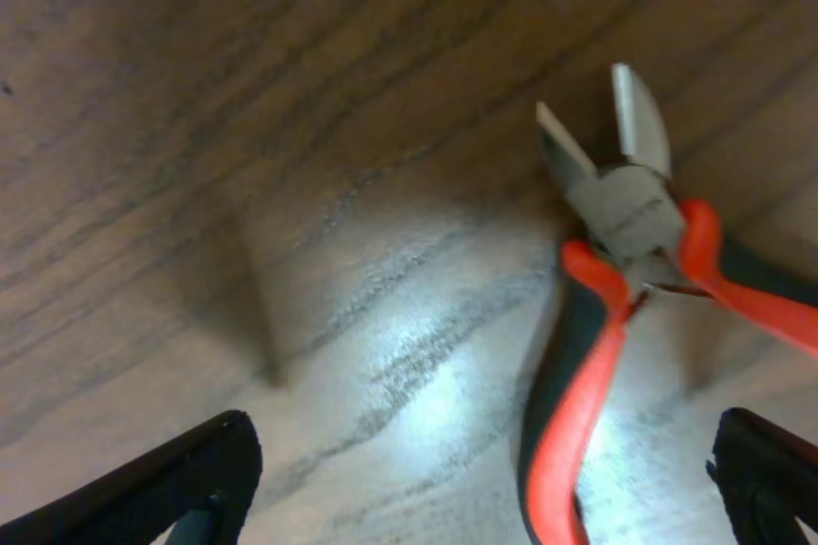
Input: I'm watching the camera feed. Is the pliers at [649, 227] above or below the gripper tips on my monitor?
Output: Above.
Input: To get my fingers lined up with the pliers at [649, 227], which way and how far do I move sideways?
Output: Right by 2.8 cm.
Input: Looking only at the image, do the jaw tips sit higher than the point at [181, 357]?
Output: No.
